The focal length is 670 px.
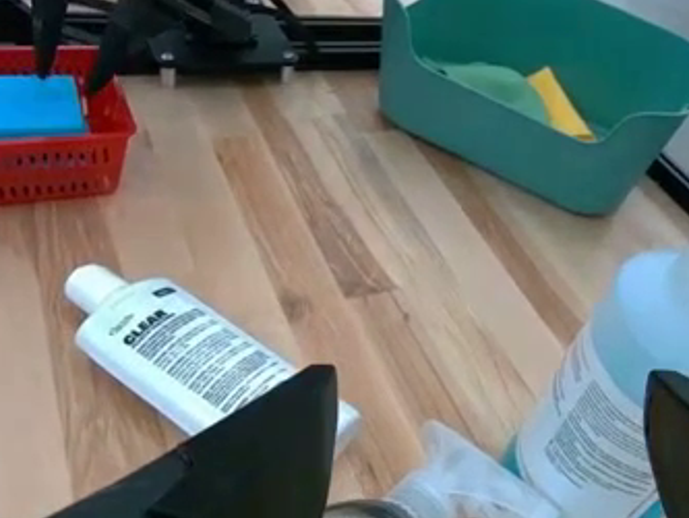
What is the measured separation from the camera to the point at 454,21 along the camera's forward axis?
0.675 m

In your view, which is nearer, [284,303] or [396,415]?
[396,415]

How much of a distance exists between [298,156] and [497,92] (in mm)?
200

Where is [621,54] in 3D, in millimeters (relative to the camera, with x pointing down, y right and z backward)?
(-196, 267, -624)

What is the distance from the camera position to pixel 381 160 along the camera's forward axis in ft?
1.916

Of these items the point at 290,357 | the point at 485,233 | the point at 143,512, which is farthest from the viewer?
the point at 485,233

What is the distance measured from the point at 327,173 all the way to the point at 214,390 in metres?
0.255

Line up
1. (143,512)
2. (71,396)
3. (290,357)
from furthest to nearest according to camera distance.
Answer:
1. (290,357)
2. (71,396)
3. (143,512)

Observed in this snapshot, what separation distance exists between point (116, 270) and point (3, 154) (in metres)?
0.094

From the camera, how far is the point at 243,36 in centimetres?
62.4

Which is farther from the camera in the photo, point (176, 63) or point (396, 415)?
point (176, 63)

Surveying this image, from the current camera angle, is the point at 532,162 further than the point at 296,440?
Yes

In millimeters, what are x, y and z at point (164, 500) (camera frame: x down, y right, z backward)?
(23, -17, -66)

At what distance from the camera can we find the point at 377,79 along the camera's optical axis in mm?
686

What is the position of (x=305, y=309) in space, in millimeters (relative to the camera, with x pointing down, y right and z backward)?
(33, -24, -447)

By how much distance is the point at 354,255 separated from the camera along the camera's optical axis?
1.611 feet

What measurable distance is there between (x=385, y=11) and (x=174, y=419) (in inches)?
15.01

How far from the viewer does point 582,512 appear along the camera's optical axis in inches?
12.22

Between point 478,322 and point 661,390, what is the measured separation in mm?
374

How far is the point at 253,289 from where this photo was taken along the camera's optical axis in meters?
0.452

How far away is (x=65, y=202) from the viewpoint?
0.485 meters

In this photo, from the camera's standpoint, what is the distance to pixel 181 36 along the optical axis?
614mm

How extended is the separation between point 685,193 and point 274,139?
387mm
